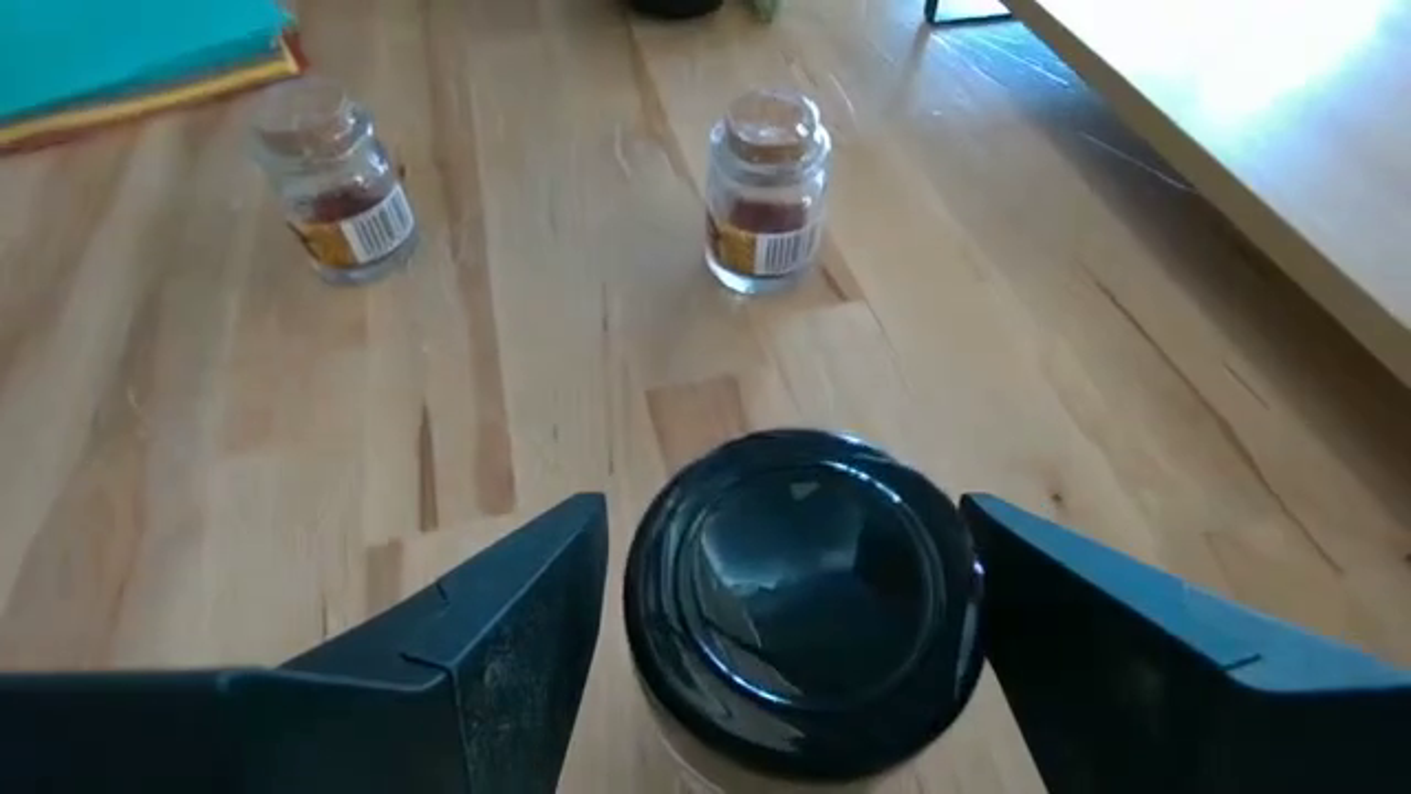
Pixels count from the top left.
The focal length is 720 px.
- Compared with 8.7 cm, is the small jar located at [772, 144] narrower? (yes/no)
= Yes.
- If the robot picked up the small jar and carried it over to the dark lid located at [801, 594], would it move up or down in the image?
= down
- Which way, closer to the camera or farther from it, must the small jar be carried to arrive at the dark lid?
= closer
